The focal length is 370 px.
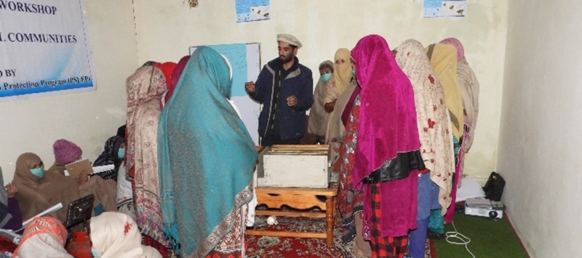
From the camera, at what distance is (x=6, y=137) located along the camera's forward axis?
298 centimetres

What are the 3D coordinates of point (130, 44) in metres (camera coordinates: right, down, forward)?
(-1.99, -1.05, 4.66)

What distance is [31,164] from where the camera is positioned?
295cm

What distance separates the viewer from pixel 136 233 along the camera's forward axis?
1.93 metres

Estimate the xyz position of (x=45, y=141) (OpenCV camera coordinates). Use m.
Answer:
(-2.19, 0.11, 3.34)

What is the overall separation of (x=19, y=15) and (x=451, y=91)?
347 centimetres

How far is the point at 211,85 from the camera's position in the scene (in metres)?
1.95

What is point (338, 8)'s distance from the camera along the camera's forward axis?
424 centimetres

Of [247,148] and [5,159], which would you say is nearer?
[247,148]

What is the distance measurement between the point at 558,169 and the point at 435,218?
3.52ft

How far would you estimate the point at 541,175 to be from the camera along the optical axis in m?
2.61

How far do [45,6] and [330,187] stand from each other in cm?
294

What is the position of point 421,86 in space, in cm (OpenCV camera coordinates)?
(83, -27, 238)

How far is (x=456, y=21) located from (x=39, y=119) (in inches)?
165

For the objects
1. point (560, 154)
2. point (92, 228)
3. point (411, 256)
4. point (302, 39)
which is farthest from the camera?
point (302, 39)

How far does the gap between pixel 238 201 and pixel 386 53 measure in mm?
1237

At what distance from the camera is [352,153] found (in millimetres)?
2557

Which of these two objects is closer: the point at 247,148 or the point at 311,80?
the point at 247,148

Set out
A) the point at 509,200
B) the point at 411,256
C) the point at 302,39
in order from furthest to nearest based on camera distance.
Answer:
the point at 302,39 → the point at 509,200 → the point at 411,256

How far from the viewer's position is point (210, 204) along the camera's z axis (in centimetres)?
200

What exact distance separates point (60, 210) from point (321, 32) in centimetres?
312

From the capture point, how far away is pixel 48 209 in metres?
2.93
